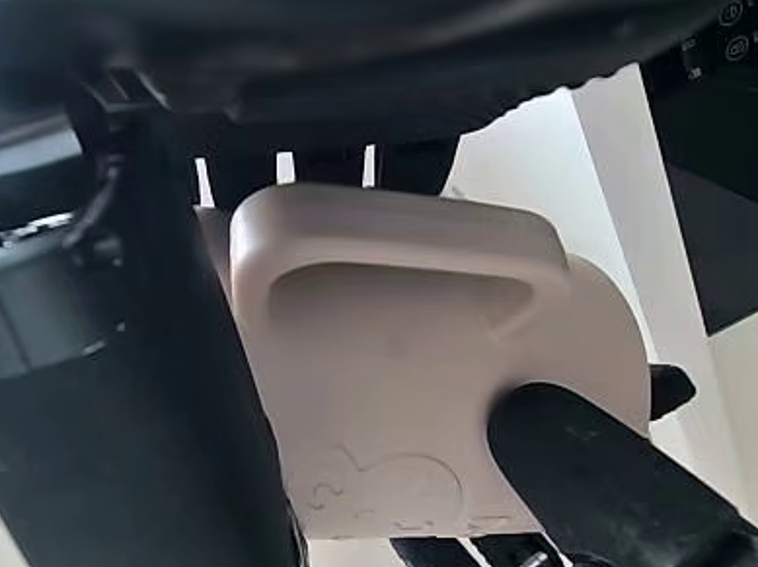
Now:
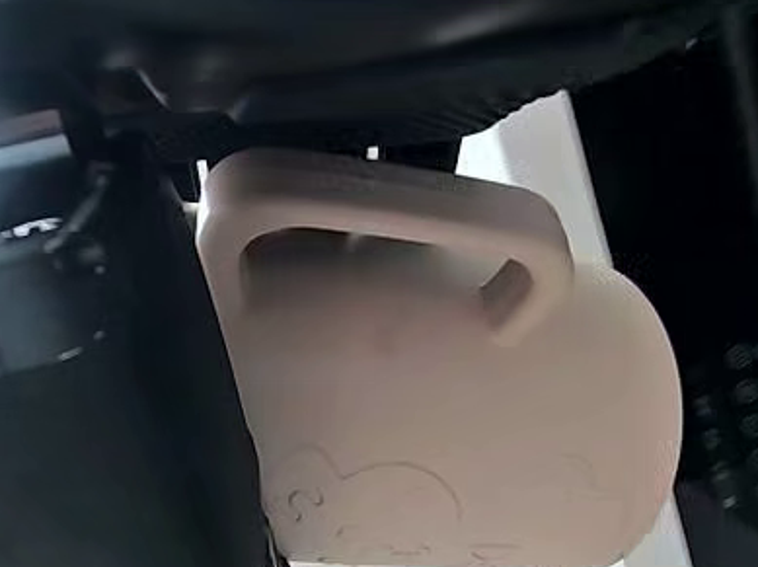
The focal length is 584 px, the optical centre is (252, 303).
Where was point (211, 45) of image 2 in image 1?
on the gripper
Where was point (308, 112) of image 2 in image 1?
on the gripper
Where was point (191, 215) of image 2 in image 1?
moved
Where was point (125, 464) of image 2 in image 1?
on the gripper
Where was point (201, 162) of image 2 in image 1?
moved
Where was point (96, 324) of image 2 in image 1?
on the gripper
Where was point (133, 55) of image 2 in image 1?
on the gripper
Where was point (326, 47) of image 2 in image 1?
on the gripper
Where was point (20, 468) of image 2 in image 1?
on the gripper
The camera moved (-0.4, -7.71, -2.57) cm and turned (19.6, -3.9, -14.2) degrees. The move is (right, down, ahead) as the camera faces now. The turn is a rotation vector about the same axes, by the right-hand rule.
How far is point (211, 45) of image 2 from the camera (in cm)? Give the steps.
Same point in image 1: it moves with the camera, so can't triangulate
Estimated depth ≈ 4.8 cm
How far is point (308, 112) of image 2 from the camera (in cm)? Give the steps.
Same point in image 1: it moves with the camera, so can't triangulate
Estimated depth ≈ 5.5 cm
